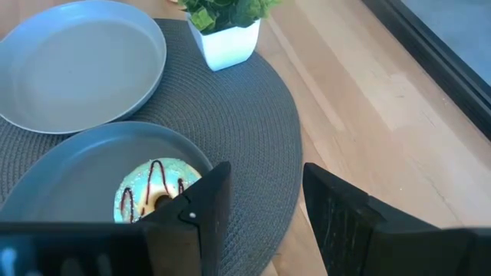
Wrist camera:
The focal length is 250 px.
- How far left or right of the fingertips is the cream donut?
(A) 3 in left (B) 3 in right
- A
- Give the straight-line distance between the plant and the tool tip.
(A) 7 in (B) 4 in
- A
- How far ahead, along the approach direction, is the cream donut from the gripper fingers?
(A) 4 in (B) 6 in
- A
